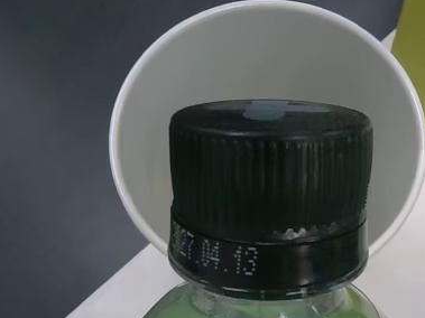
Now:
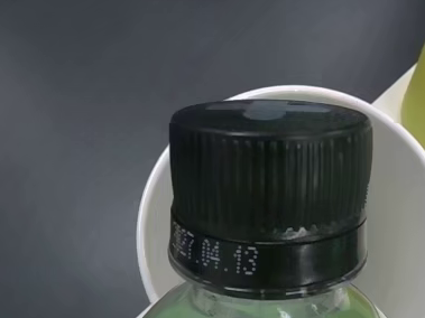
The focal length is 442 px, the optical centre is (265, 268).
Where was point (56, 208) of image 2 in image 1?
[55, 197]
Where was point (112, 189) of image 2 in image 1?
[111, 178]
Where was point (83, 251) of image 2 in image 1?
[81, 238]
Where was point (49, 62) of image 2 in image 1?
[50, 56]
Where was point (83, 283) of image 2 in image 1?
[81, 270]
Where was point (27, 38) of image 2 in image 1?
[29, 33]
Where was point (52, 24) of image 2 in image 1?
[53, 19]
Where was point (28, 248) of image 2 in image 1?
[27, 235]
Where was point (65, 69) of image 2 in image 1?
[66, 63]
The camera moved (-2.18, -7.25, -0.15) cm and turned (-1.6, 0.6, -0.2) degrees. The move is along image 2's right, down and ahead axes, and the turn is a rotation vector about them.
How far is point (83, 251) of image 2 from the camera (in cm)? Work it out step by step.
Same point in image 1: (81, 238)
Lens distortion: small
Without the rotation = (81, 238) rotated by (1.6, -0.6, 0.2) degrees = (75, 225)
Shift in y = 225 - 251 = -26 px
Pixels from centre = 225 - 268 = -43 px
Depth = (focal length · move down - pixels from centre · move ahead) / shift = (442 · (-7.25) - (-43) · (-0.15)) / (-26) = (-3204.5 - 6.45) / (-26) = -3210.95 / (-26) = 123.5 cm
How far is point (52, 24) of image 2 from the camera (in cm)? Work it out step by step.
Same point in image 1: (53, 19)
Lens distortion: small
Without the rotation = (53, 19) rotated by (1.6, -0.6, 0.2) degrees = (45, 0)
Shift in y = 0 - 24 = -24 px
Pixels from centre = 0 - 268 = -268 px
Depth = (focal length · move down - pixels from centre · move ahead) / shift = (442 · (-7.25) - (-268) · (-0.15)) / (-24) = (-3204.5 - 40.2) / (-24) = -3244.7 / (-24) = 135.2 cm
